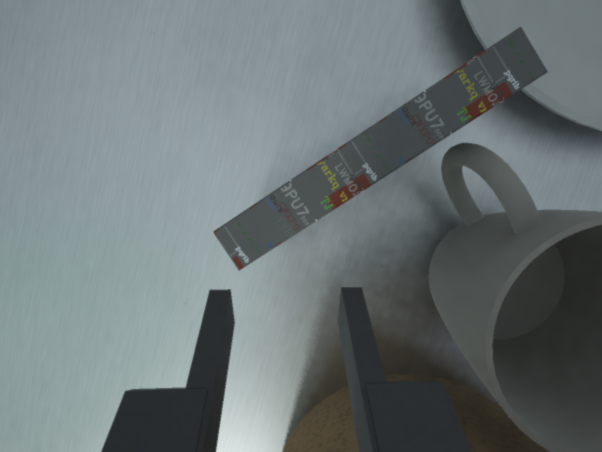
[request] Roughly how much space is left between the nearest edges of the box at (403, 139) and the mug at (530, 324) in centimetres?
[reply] 0.7
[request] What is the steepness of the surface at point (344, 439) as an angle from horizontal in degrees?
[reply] 82
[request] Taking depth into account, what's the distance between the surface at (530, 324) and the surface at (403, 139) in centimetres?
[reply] 15.5
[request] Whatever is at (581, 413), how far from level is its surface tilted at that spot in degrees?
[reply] 88
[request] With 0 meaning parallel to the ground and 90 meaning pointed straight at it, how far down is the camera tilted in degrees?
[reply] 83
